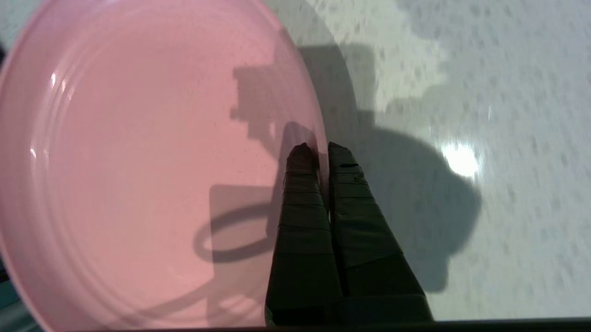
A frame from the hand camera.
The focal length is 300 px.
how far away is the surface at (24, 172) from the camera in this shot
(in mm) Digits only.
173
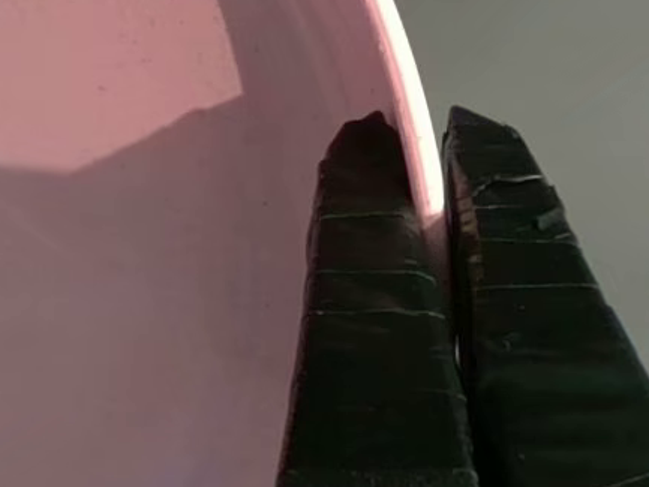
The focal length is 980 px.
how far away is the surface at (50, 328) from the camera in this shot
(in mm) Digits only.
173
